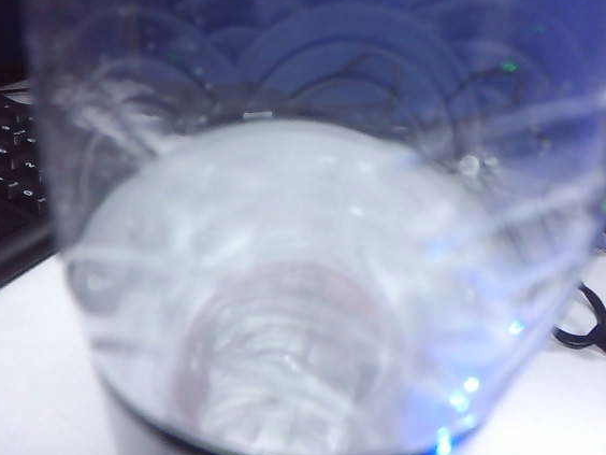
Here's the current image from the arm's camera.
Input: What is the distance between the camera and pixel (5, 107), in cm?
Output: about 29.2 cm
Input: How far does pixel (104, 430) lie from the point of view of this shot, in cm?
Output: about 16.8 cm
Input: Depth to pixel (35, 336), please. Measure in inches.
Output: about 7.7 in
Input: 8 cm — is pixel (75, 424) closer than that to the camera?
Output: no
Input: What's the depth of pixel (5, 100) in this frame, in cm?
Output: about 29.8 cm
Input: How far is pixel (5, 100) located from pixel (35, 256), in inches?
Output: about 4.9 in
